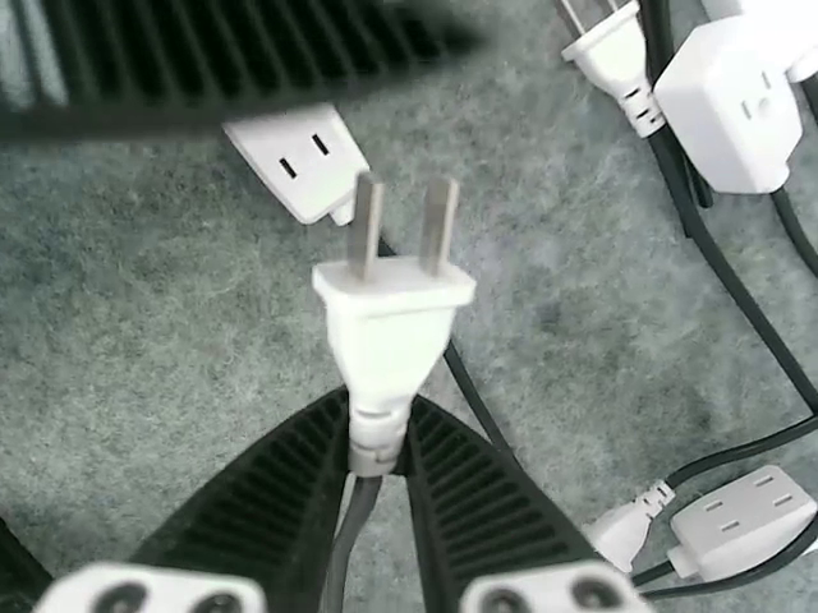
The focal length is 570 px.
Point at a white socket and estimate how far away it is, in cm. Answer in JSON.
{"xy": [297, 158], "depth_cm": 16.7}
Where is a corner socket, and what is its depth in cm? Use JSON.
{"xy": [741, 517], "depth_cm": 21.7}
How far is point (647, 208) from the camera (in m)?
0.200
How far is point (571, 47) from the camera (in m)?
0.177
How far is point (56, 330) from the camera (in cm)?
19.7
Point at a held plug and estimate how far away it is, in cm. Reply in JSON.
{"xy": [390, 313], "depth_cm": 10.3}
